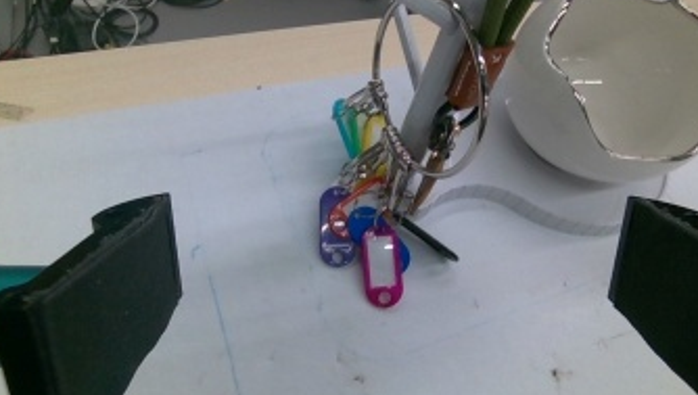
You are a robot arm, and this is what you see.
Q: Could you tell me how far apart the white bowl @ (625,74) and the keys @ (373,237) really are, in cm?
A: 22.6 centimeters
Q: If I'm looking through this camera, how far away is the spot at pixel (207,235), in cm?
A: 26.8 centimeters
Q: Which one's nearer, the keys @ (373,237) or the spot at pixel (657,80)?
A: the keys @ (373,237)
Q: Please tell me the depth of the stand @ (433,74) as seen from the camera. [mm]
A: 216 millimeters
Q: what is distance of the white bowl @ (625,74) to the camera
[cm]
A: 32.6 centimeters
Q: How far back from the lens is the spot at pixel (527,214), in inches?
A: 12.2 inches
